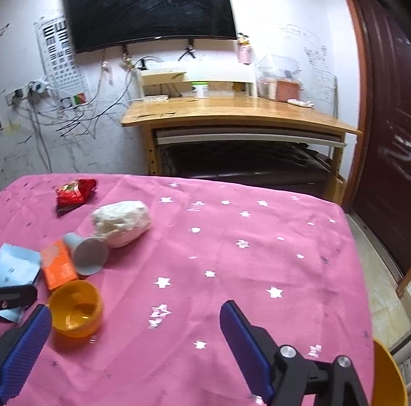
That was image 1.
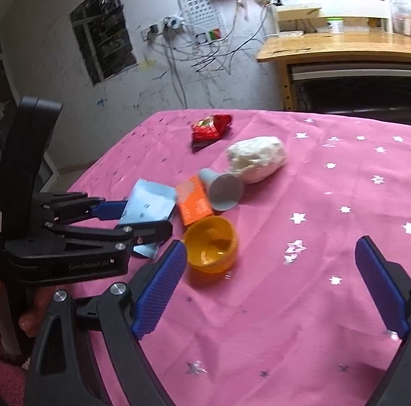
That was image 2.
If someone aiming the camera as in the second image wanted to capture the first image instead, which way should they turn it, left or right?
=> Right.
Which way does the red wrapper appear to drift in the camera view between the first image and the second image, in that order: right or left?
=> Right.
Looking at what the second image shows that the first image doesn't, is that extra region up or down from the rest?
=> Down.
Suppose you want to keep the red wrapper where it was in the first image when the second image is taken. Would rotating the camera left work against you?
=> Yes.
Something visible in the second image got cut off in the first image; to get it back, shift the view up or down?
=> Down.
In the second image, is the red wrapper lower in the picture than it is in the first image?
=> No.
